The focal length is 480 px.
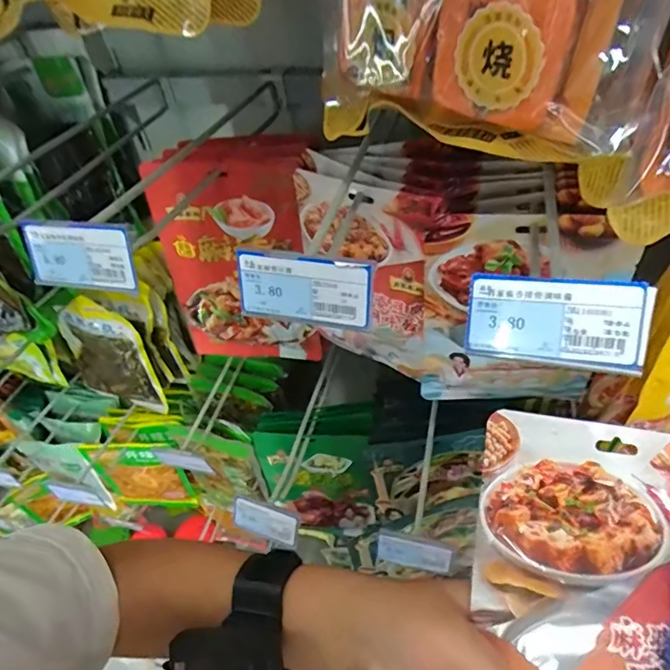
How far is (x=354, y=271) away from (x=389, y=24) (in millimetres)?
120

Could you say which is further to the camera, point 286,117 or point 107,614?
point 286,117

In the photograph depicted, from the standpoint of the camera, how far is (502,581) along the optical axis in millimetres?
249

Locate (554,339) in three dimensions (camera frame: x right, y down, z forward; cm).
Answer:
(10.7, 0.2, 23.6)

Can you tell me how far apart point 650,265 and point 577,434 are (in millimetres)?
156

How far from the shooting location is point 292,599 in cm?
29.4

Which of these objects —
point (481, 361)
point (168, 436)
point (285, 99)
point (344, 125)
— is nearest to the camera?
point (344, 125)

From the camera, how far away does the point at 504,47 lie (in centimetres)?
20.5

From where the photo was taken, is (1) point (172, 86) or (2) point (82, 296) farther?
(2) point (82, 296)

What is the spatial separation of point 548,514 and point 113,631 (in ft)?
0.91

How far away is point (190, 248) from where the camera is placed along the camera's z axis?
1.709ft

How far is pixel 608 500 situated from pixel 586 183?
171 millimetres

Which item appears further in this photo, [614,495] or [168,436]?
[168,436]

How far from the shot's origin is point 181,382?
83.8 centimetres

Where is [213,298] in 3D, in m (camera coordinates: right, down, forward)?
(-0.140, -0.042, 0.555)

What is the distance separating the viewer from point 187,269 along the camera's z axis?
1.744ft

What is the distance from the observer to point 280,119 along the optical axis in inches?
22.59

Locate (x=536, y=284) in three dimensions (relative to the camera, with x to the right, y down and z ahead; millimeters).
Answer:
(98, -24, 236)

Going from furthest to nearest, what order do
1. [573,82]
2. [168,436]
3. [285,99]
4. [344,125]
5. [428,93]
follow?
[168,436] > [285,99] > [344,125] > [428,93] > [573,82]

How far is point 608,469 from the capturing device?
0.865 feet

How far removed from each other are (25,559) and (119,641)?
0.10 m

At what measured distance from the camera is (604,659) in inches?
9.34

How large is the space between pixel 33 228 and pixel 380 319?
0.928 ft
